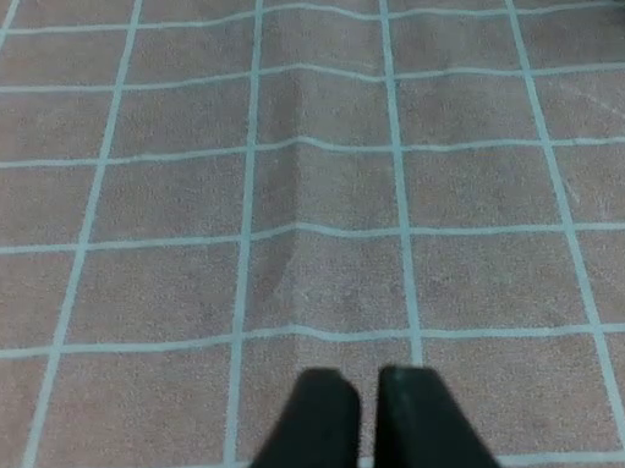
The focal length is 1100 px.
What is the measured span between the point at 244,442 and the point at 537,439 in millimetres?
71

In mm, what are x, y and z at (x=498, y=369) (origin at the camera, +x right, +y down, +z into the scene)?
(48, 35, 283)

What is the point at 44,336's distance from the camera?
0.986ft

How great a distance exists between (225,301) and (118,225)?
0.156 feet

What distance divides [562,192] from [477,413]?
0.09 meters

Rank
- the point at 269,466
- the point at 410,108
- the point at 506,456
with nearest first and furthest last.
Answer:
the point at 269,466 < the point at 506,456 < the point at 410,108

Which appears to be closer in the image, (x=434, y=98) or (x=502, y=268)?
(x=502, y=268)

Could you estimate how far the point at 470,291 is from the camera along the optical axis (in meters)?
0.30

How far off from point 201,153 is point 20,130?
0.06 metres

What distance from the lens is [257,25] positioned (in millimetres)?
405

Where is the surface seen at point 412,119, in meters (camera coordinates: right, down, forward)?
(0.033, -0.038, 0.362)

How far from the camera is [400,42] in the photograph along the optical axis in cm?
39.3

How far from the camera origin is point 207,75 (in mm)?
385

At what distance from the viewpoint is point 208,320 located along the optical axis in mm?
301

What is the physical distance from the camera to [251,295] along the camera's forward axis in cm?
30.6

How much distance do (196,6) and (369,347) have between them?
0.18 meters

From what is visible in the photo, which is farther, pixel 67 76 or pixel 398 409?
pixel 67 76

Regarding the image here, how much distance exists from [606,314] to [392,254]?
6.1 centimetres

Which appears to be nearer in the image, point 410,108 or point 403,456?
point 403,456

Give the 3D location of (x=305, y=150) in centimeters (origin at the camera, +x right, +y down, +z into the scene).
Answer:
(-0.2, -2.6, 34.9)

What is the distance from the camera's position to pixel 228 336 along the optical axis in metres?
0.30

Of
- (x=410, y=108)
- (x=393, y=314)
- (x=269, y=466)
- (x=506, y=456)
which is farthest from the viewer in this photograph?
(x=410, y=108)

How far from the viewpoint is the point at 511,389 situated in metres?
0.28
